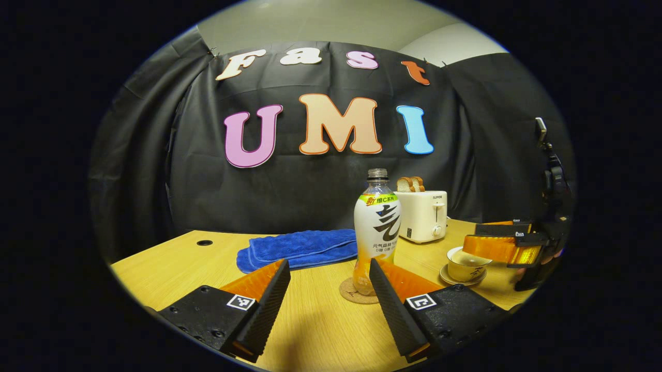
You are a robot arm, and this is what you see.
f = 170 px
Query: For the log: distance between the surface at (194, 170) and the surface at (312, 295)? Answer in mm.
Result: Roughly 757 mm in a straight line.
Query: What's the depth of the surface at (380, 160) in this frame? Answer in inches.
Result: The surface at (380, 160) sits about 28.6 in away.
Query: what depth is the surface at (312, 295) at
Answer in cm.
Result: Close to 22.6 cm.
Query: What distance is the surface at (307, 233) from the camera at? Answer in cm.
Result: The camera is 45.5 cm from the surface at (307, 233).
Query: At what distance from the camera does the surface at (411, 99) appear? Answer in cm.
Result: Roughly 74.0 cm from the viewpoint.
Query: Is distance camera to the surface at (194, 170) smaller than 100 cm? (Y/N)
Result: Y
